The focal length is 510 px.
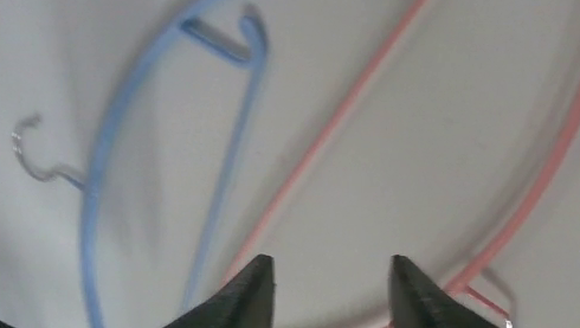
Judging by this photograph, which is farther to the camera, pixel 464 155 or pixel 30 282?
pixel 30 282

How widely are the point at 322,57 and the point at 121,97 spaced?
0.522 feet

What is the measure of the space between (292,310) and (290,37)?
0.183 metres

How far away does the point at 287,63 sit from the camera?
303 mm

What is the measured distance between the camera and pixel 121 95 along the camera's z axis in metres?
0.372

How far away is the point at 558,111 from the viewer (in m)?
0.238

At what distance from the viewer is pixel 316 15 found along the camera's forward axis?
11.26 inches

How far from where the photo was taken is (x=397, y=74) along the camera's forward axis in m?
0.272

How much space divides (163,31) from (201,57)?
31 mm

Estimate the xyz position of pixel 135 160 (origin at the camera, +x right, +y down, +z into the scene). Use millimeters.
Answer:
(-111, -2, 384)

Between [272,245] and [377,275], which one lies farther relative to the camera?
[272,245]

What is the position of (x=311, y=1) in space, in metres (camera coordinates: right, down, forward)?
(0.013, -0.088, 0.285)

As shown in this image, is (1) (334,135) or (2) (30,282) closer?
(1) (334,135)

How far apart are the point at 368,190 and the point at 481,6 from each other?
0.380 ft

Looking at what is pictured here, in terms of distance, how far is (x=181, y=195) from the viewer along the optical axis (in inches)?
14.66

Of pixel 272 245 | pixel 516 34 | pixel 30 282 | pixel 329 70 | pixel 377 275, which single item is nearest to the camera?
pixel 516 34

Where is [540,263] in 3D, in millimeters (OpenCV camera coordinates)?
(135, 53, 260)

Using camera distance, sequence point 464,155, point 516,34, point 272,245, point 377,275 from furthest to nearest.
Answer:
point 272,245 → point 377,275 → point 464,155 → point 516,34

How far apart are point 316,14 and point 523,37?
10.9cm

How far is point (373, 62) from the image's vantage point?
0.908 ft

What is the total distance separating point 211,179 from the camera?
0.354 meters

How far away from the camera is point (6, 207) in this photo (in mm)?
480

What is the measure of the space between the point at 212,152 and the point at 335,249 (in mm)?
104
